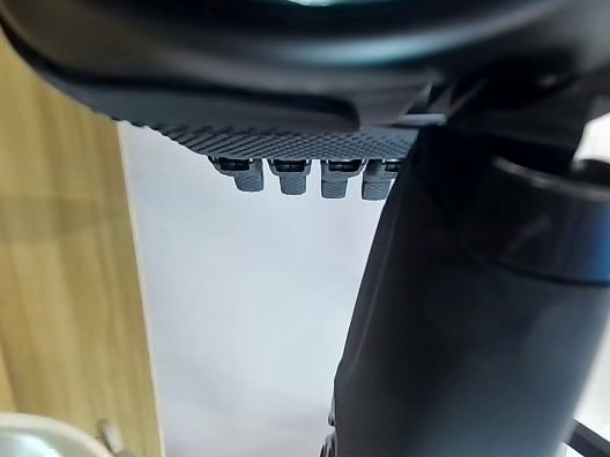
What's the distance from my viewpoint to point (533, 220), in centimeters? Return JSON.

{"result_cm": 4.1}

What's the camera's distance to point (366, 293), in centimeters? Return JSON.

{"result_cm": 6.1}

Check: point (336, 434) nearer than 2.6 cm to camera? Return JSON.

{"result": false}

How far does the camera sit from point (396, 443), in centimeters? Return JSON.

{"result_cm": 5.2}

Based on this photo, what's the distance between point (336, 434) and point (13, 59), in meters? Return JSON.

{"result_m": 0.201}

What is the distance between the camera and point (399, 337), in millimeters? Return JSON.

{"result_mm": 51}

